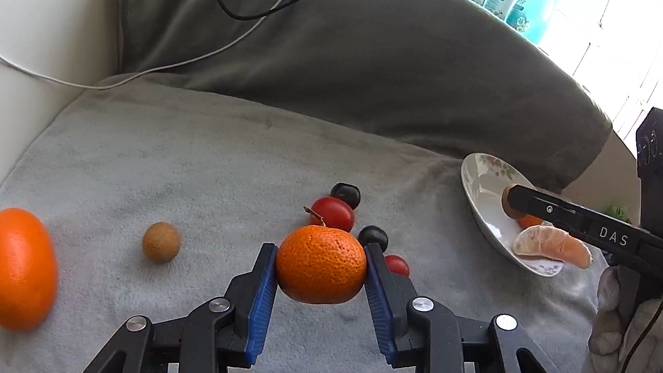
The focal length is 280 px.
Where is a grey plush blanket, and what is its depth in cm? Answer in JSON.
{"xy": [130, 157], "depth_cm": 19.9}
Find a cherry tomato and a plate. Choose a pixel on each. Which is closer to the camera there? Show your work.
Cherry tomato: at (335, 212), depth ≈ 19.8 cm
Plate: at (484, 174), depth ≈ 31.6 cm
Depths: 19.8 < 31.6
Closer to the camera: cherry tomato
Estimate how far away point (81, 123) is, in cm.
20.1
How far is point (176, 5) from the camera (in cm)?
24.7
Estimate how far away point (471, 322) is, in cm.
7.0
